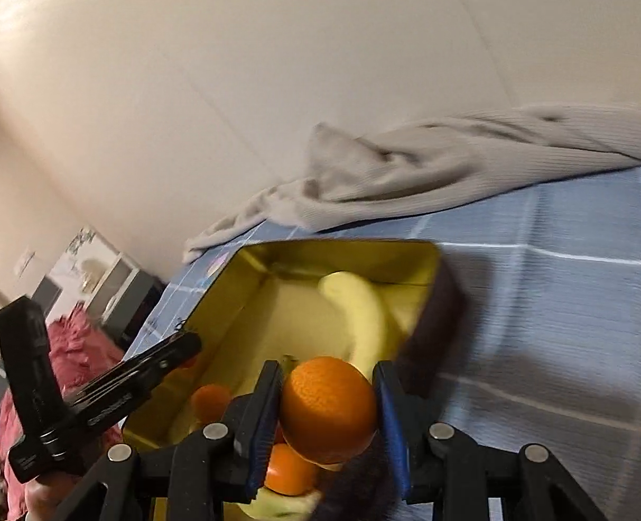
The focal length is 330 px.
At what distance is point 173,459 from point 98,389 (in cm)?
21.2

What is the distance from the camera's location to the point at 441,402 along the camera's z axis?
0.169 meters

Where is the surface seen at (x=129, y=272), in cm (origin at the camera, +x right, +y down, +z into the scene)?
(-156.8, 7.8, 234.5)

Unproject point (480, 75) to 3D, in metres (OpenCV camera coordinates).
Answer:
(0.147, -0.175, 0.241)

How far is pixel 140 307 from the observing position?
224.3cm

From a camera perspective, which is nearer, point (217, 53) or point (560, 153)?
point (560, 153)

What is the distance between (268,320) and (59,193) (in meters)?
2.789

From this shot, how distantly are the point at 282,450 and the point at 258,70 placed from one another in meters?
0.415

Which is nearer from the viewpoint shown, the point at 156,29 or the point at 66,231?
the point at 156,29

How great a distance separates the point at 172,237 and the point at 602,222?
1257 mm

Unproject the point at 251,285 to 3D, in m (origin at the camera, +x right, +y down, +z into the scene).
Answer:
(-0.086, 0.031, 0.400)

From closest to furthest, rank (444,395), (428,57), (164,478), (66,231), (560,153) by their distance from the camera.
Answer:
(164,478)
(444,395)
(560,153)
(428,57)
(66,231)

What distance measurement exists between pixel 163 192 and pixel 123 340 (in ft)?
5.993

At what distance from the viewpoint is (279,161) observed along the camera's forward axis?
1.642 feet

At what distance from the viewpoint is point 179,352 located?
0.840 ft

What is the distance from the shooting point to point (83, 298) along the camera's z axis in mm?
2126

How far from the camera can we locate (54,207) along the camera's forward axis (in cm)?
203.2

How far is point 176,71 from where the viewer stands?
422mm

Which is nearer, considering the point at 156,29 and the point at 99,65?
the point at 156,29

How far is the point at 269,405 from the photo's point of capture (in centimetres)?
8.9

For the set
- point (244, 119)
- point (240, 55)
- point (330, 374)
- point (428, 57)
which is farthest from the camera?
point (244, 119)

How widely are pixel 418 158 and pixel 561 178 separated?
13.4 cm

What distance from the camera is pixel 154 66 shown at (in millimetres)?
430
